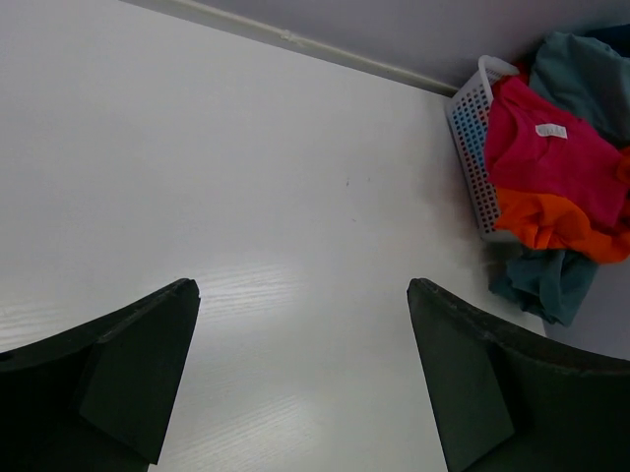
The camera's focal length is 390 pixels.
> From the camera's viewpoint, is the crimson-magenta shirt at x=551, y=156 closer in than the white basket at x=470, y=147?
yes
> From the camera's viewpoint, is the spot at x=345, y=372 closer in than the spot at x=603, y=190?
yes
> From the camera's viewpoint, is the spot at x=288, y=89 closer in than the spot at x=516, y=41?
yes
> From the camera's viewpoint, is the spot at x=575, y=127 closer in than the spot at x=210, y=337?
no
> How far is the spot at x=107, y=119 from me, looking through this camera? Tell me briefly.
Its depth is about 14.0 in.
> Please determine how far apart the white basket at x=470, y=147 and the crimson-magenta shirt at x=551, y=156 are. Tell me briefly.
The distance is about 6.2 in.
